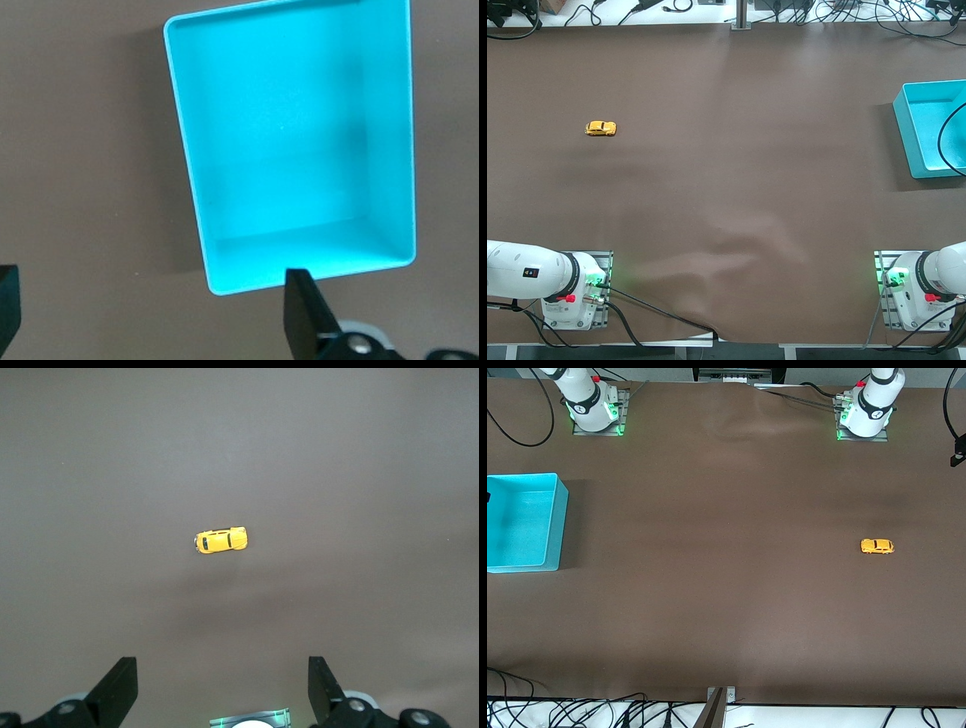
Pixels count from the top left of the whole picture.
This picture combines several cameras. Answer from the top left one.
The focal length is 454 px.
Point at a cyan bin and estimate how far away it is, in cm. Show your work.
Pixel: (392, 124)
Edge pixels: (186, 158), (413, 120)
Size in the image = √((413 - 186)² + (158 - 120)²) = 230 px
True size ≈ 26.6 cm
Depth = focal length · true size / size in the image = 454 · 26.6 / 230 = 52.5 cm
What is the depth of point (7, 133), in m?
0.566
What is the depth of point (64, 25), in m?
0.533
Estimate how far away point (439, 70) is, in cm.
55.8
